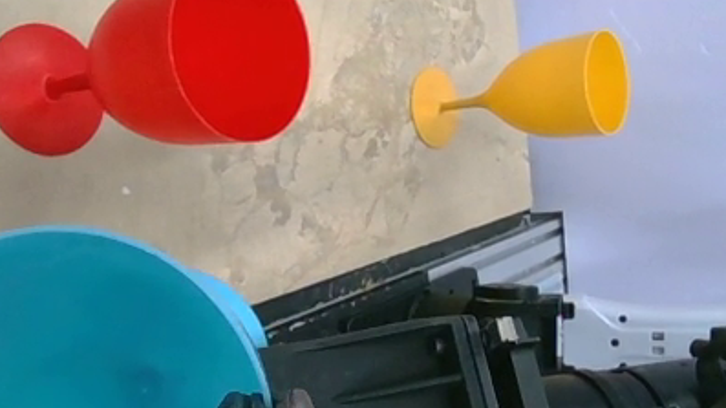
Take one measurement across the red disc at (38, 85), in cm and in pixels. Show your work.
Physical size ≈ 7.3 cm
Opposite edges: (22, 25), (57, 154)
Size in the image = √((57 − 22)² + (154 − 25)²) = 134 px
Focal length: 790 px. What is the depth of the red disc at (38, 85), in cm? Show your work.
Depth = focal length × physical size / size in the image = 790 × 7.3 / 134 = 43.0 cm
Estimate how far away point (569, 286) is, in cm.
90.7
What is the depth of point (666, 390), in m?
0.315
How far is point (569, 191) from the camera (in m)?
0.880
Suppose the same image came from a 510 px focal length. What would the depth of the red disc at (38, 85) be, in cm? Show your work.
Depth = focal length × physical size / size in the image = 510 × 7.3 / 134 = 27.8 cm
